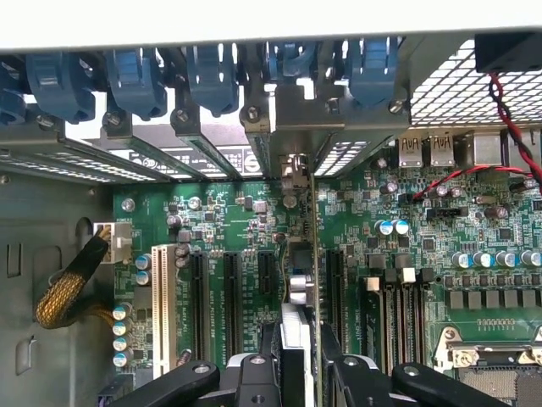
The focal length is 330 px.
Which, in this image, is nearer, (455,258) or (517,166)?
(517,166)

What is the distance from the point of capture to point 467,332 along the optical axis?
19.7 centimetres

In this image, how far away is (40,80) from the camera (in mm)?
82

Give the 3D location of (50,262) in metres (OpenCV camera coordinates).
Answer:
(-0.109, 0.027, 0.163)

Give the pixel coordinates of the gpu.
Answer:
(293, 326)

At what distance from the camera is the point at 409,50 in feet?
0.29

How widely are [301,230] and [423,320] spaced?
9.0 centimetres

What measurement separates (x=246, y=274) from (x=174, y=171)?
7.6 centimetres

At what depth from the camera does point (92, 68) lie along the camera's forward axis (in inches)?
3.57

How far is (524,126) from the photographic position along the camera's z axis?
0.17 metres

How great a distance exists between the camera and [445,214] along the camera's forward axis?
195 mm

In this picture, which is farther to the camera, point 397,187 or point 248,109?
point 397,187

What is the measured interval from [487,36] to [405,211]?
0.14 metres

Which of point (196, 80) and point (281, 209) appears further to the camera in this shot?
point (281, 209)

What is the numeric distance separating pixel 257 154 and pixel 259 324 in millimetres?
116

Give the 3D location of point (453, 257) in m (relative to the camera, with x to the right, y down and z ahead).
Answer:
(0.109, 0.030, 0.198)

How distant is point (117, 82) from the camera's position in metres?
0.08

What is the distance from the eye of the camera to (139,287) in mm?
201
